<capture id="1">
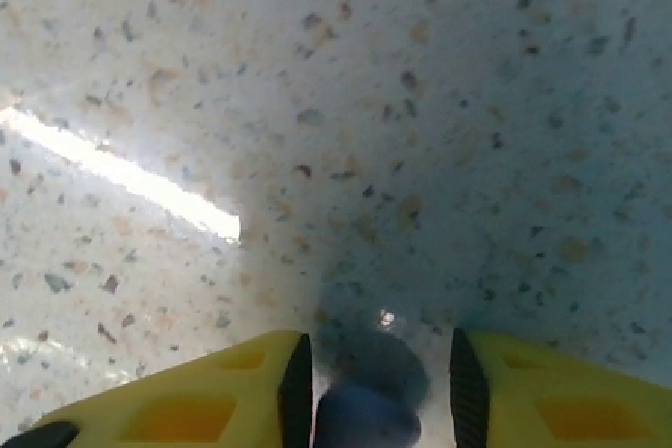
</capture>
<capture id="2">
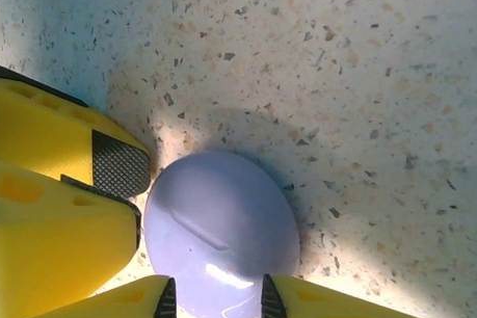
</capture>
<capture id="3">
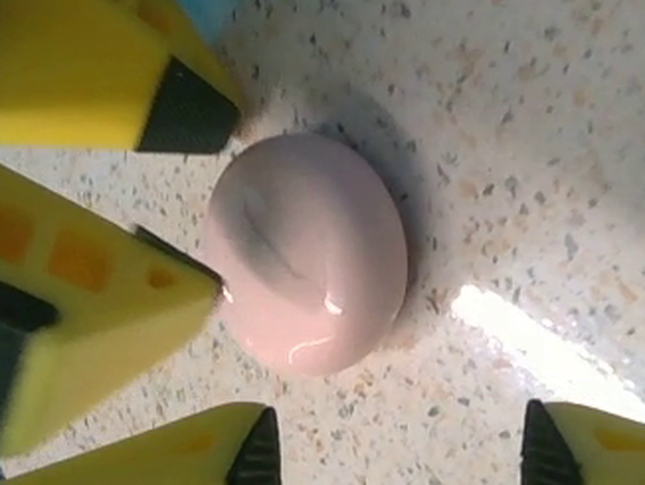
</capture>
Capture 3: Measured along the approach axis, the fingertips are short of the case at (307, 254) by 6 cm.
